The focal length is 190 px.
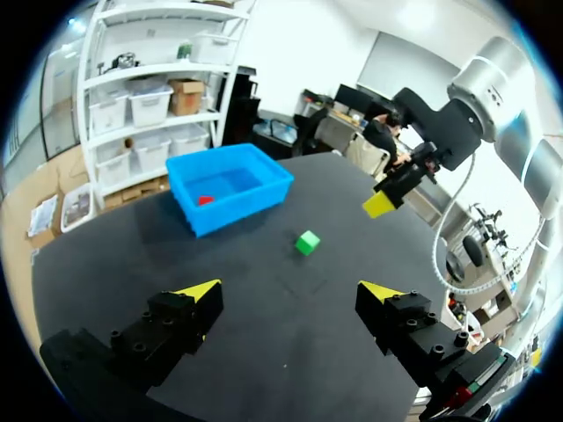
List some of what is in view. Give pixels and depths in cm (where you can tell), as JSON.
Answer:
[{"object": "blue plastic box", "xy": [242, 208], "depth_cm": 33.6}, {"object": "red cube", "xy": [204, 200]}]

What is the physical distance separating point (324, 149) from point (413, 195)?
1605 mm

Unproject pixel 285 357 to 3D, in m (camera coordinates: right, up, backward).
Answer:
(-0.005, -0.194, -0.199)

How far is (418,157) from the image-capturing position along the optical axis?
0.491ft

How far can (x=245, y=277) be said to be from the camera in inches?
10.74

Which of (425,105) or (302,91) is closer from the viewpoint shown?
(425,105)

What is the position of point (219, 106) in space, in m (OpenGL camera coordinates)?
(-0.658, 1.018, -1.443)

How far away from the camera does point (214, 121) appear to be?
1.437 m

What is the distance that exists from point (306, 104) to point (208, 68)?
6.159 feet

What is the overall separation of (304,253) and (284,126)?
1891mm

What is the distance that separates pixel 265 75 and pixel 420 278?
228.8 centimetres

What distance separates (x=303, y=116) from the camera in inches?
90.15

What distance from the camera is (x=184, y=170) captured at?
0.346 metres

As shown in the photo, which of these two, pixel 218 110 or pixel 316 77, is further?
pixel 316 77

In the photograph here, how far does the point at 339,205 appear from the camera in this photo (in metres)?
0.513

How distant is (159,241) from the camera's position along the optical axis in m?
0.257

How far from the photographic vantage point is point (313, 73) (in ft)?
6.744

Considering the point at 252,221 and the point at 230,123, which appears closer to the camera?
the point at 252,221
